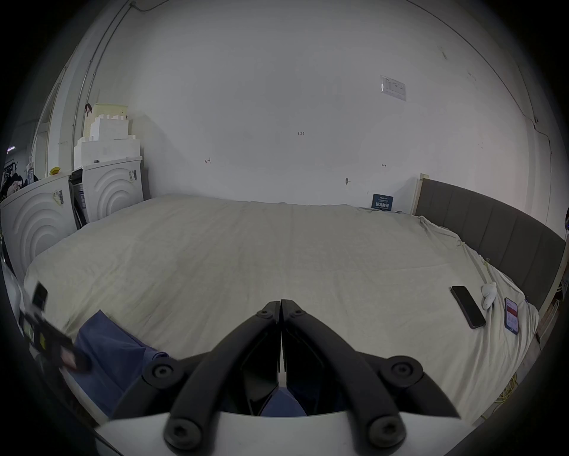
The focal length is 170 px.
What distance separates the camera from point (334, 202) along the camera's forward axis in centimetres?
114.0

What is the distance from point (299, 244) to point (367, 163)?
87.5 centimetres

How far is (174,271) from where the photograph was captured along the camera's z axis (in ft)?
1.151

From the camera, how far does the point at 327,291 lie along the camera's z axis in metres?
0.344

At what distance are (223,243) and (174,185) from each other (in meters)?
1.018

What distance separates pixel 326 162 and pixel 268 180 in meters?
0.409

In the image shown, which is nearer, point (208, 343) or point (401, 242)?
point (208, 343)

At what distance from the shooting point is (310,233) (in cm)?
62.4

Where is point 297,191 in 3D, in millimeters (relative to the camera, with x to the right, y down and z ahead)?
(84, -248, 1126)

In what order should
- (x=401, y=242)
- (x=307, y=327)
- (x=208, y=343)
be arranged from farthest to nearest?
(x=401, y=242)
(x=208, y=343)
(x=307, y=327)

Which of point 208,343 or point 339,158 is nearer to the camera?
point 208,343

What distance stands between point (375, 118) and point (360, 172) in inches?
16.31

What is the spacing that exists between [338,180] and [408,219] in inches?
20.95

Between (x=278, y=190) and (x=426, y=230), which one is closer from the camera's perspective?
(x=426, y=230)

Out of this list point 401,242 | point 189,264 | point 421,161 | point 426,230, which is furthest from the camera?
point 421,161

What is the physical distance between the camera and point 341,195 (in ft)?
3.681

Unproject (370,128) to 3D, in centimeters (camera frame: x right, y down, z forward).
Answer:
(59.0, -68.8, 93.1)

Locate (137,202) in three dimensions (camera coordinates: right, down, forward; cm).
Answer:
(-116.6, -20.6, 98.7)

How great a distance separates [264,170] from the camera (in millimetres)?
1081

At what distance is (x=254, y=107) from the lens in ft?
3.019

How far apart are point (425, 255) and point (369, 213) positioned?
50.8cm

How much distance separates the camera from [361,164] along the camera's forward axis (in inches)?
40.71

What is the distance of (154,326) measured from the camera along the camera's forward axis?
0.678ft
